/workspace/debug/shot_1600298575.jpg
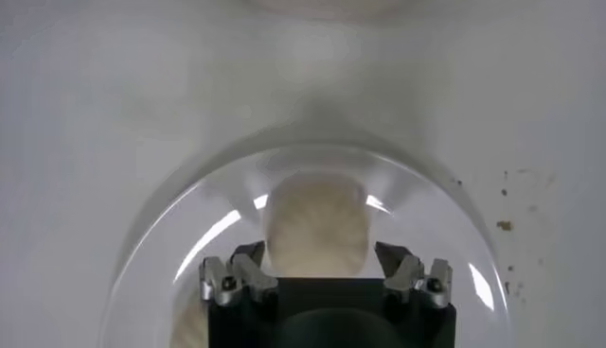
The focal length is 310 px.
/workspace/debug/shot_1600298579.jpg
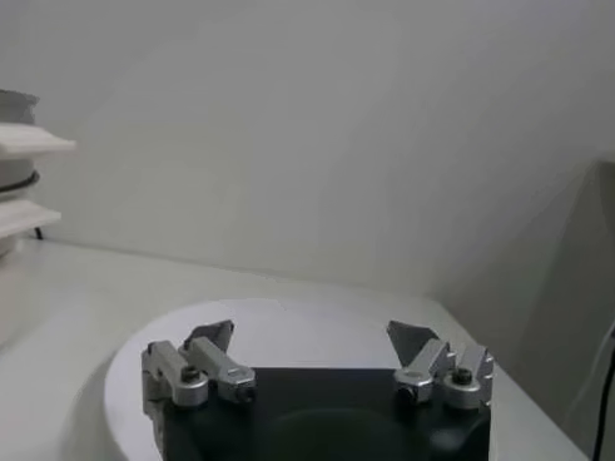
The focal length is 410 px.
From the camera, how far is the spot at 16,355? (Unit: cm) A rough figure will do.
~35 centimeters.
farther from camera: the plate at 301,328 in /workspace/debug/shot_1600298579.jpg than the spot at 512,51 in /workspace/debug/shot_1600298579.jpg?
No.
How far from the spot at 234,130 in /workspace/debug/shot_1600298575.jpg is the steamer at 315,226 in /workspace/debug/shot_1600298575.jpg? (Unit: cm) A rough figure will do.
~10 centimeters.
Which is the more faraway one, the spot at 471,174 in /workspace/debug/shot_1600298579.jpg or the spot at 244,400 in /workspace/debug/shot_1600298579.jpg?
The spot at 471,174 in /workspace/debug/shot_1600298579.jpg.
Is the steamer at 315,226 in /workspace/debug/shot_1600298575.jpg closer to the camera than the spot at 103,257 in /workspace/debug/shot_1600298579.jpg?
Yes.
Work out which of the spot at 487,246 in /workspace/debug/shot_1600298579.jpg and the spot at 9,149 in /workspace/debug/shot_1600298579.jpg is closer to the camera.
The spot at 9,149 in /workspace/debug/shot_1600298579.jpg.
